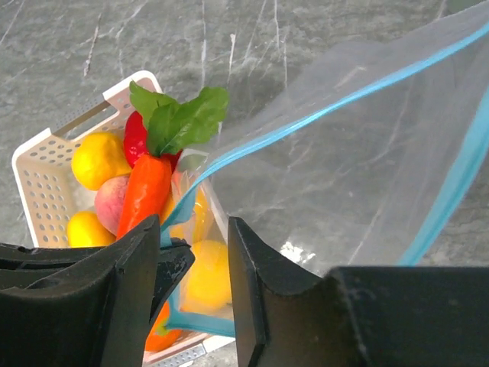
Question: Relative to my gripper, is the red pepper near (134, 128) on the left or the right? Tell me briefly.
Answer: Relative to the end effector, the red pepper near (134, 128) falls on the left.

Question: you're the gripper. is the carrot near (150, 177) less than 50 cm from your fingertips?
Answer: Yes.

Question: Can you tell how far the red pepper near (134, 128) is from the camera? Answer in centimetres. Tell me briefly.
Answer: The z-distance from the camera to the red pepper near (134, 128) is 38.2 cm.

